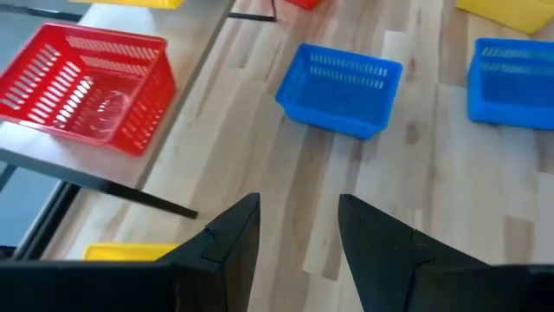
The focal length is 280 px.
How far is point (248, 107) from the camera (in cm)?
46.6
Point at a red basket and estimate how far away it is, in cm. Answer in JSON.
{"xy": [87, 82], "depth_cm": 32.6}
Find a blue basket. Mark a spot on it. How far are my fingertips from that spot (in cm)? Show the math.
Where the fingertips would meet: at (304, 207), depth: about 11.0 cm
Blue basket: at (339, 86), depth: about 46.0 cm
Ahead = object depth - fingertip depth = 46.0 - 11.0 = 35.0 cm
Right of the fingertips: about 9.0 cm
Down from the fingertips: about -13.8 cm
Total distance = sqrt(ahead^2 + right^2 + down^2) = sqrt(35.0^2 + 9.0^2 + (-13.8)^2) = 38.7 cm
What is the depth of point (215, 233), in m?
0.071
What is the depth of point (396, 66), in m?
0.396
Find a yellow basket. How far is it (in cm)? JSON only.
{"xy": [524, 14], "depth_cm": 45.0}
